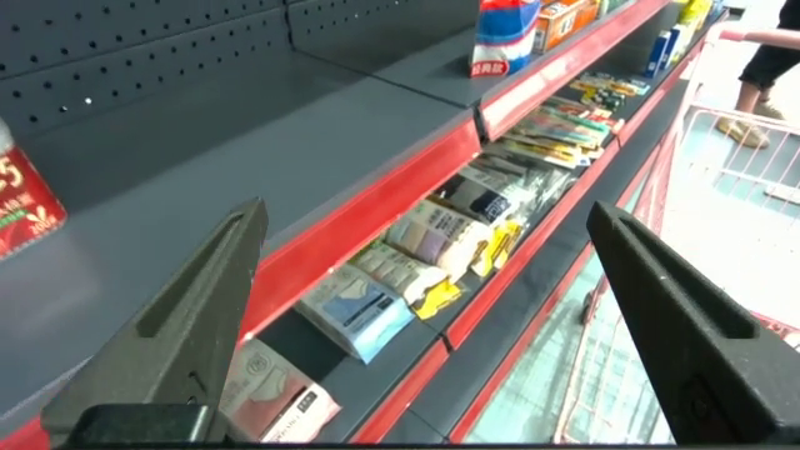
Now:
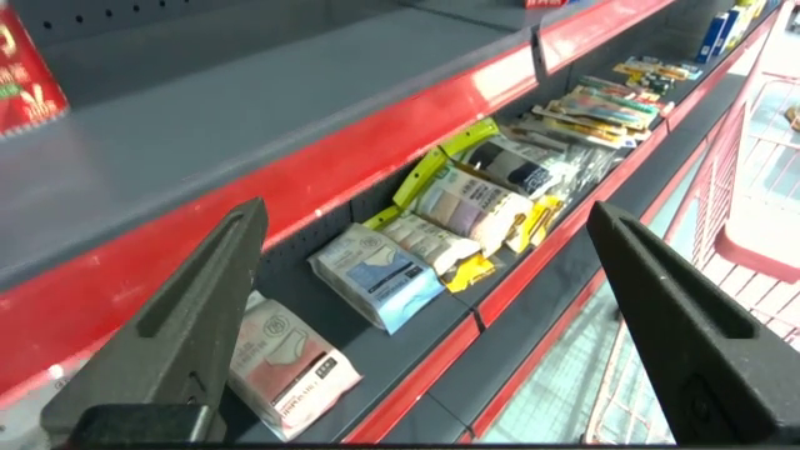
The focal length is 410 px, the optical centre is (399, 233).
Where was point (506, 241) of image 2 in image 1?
[471, 266]
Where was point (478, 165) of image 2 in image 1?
[442, 194]
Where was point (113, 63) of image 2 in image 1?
[98, 155]
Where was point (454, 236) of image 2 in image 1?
[422, 265]
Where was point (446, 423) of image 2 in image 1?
[426, 435]
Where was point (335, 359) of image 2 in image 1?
[315, 392]
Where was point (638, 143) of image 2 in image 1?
[591, 161]
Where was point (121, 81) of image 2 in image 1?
[109, 179]
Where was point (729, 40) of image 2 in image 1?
[673, 55]
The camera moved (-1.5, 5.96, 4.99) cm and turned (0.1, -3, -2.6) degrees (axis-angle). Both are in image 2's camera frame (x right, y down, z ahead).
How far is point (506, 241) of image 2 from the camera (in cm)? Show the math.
Same point in image 1: (471, 266)
Lens distortion: small
Without the rotation = (471, 266) rotated by (-0.1, 3, 2.6) degrees = (492, 271)
Disparity in y = 271 - 241 = 30 px
Pixels from centre = 271 - 233 = 38 px
Depth = (focal length × move down - pixels from centre × move ahead) / disparity = (410 × 5.96 - 38 × 4.99) / 30 = (2443.6 - 189.62) / 30 = 2253.98 / 30 = 75.1 cm
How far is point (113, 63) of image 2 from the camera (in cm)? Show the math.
Same point in image 1: (98, 155)
Lens distortion: small
Without the rotation = (98, 155) rotated by (-0.1, 3, 2.6) degrees = (134, 146)
Disparity in y = 146 - 63 = 83 px
Pixels from centre = 146 - 233 = -87 px
Depth = (focal length × move down - pixels from centre × move ahead) / disparity = (410 × 5.96 - (-87) × 4.99) / 83 = (2443.6 - (-434.13)) / 83 = 2877.73 / 83 = 34.7 cm
